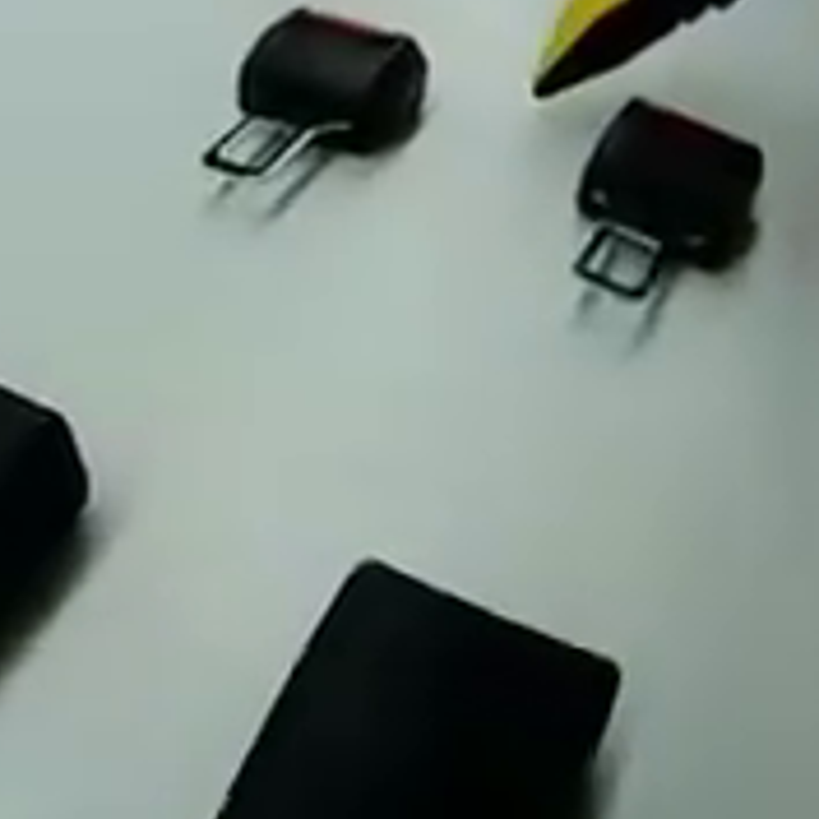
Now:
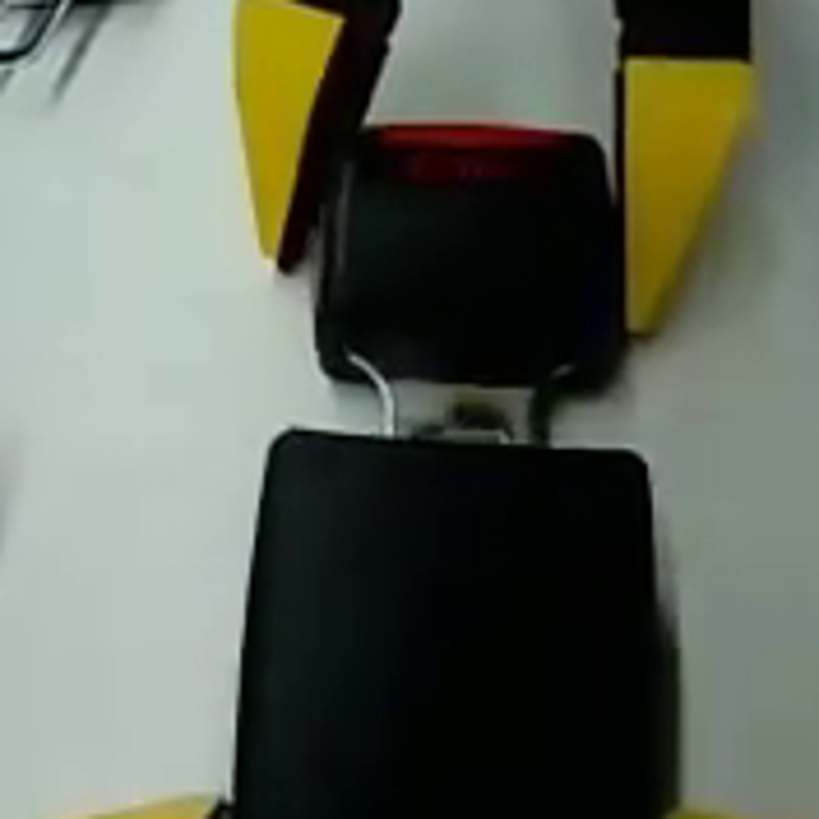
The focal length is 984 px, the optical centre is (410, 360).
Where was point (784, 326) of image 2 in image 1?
[788, 598]
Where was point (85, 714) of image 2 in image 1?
[126, 694]
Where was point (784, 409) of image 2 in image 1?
[760, 663]
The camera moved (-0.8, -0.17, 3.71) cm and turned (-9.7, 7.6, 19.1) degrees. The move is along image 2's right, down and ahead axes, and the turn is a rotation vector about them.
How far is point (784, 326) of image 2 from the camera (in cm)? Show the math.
Match in image 1: (788, 598)
Lens distortion: too large to triangulate
Estimated depth ≈ 17.5 cm
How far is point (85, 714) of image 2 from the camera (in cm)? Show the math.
Match in image 1: (126, 694)
Lens distortion: too large to triangulate
Estimated depth ≈ 13.1 cm
